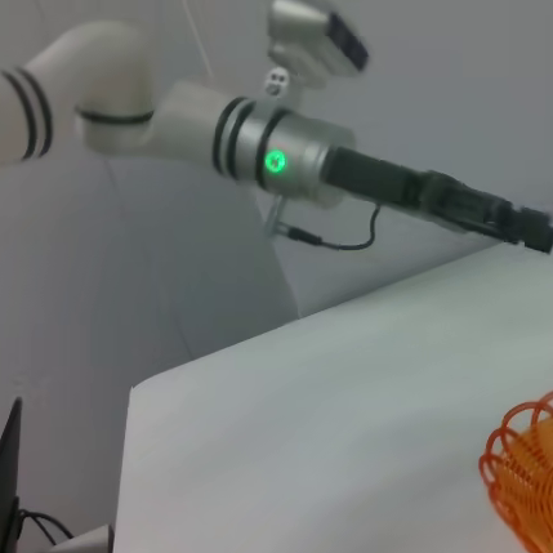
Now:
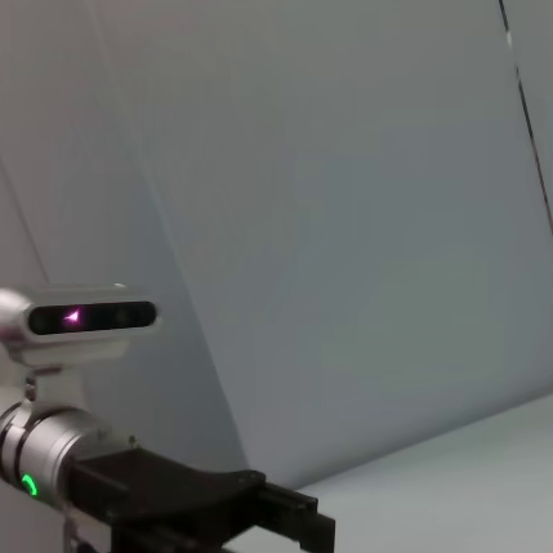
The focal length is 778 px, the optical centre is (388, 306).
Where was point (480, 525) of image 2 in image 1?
[501, 323]
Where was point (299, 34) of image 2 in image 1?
out of view
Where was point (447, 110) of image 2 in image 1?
out of view
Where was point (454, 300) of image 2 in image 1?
[480, 130]
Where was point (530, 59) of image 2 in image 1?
out of view
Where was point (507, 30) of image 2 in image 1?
out of view
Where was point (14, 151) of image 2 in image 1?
out of view
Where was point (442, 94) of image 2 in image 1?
out of view
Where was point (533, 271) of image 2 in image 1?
out of view
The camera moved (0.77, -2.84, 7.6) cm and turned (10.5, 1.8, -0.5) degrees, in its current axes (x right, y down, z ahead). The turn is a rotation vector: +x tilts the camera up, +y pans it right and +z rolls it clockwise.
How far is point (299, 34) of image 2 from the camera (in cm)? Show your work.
In image 1: out of view, so can't triangulate
Depth by eye ~ 76.7 cm
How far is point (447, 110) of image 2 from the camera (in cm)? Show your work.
In image 1: out of view, so can't triangulate
Depth by eye ~ 81.6 cm
